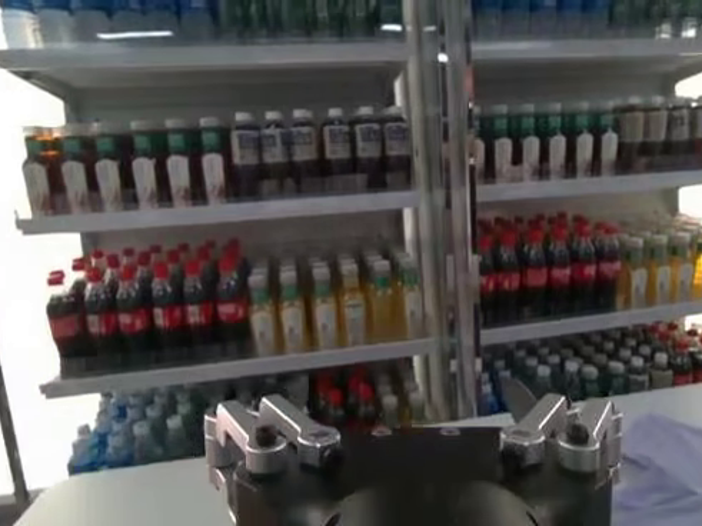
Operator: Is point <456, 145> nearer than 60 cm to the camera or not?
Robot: Nope.
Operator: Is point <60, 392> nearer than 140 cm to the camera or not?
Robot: Yep.
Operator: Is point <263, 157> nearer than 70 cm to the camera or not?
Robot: Nope.
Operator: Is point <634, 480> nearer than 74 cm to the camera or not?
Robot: Yep.
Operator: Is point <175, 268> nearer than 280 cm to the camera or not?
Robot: Yep.
